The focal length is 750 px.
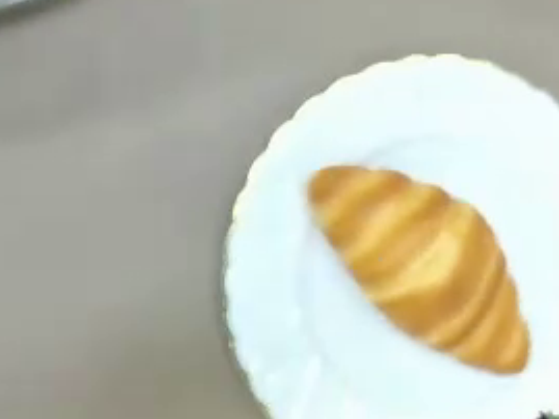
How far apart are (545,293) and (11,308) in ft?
0.933

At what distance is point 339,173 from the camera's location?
36.0 cm

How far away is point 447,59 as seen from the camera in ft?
1.243

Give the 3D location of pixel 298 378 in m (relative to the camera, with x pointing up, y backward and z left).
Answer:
(-0.085, -0.374, -0.010)

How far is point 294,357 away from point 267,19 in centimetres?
17.5

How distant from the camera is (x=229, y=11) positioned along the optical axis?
383 mm

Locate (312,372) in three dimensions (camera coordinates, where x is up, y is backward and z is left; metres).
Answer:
(-0.082, -0.376, -0.017)

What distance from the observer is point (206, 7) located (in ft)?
1.251

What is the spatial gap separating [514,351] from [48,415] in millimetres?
244

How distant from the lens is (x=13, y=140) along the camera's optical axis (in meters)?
0.370

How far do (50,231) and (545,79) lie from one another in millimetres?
280

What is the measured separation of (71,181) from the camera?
14.69 inches

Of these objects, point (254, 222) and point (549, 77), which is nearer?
point (254, 222)

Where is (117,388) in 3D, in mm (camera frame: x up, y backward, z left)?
(-93, -376, 84)

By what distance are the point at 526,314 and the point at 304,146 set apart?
152mm

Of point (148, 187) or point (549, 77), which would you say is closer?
point (148, 187)

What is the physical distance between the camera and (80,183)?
37.4 cm

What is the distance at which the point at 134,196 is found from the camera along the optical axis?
1.236 feet

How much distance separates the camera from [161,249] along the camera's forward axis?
1.241 ft

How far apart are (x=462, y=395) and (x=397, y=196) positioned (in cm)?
11.9
